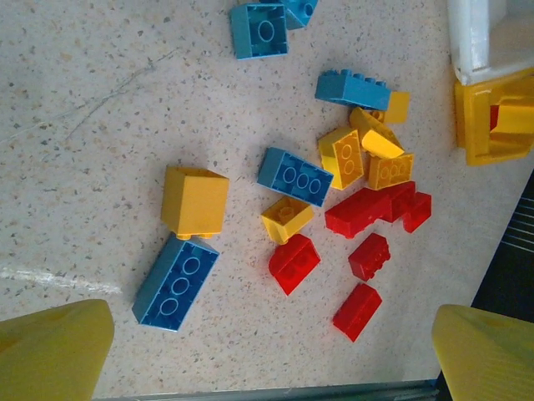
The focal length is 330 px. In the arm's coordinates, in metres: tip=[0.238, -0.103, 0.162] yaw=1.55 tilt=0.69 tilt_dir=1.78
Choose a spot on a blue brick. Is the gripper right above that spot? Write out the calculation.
Blue brick: pixel (175, 280)
Where the gripper would land: (123, 193)
Offset right in the image ~ 0.019 m
Offset up in the image ~ -0.061 m
Image right, in the arm's axes = (cos(yaw), sin(yaw)) = (cos(1.55), sin(1.55)) = (0.021, 1.000)
Image up, in the arm's axes = (-sin(yaw), cos(yaw)) = (-1.000, 0.021)
Move = offset right * image right + offset up * image up = 0.019 * (0.021, 1.000) + (-0.061) * (-1.000, 0.021) = (0.061, 0.018) m
Target = tip + move = (0.238, -0.103) + (0.061, 0.018) = (0.299, -0.085) m
Length of the move = sqrt(0.061**2 + 0.018**2) = 0.064 m
Lined up (within 0.02 m)? 0.064 >= 0.02, so no
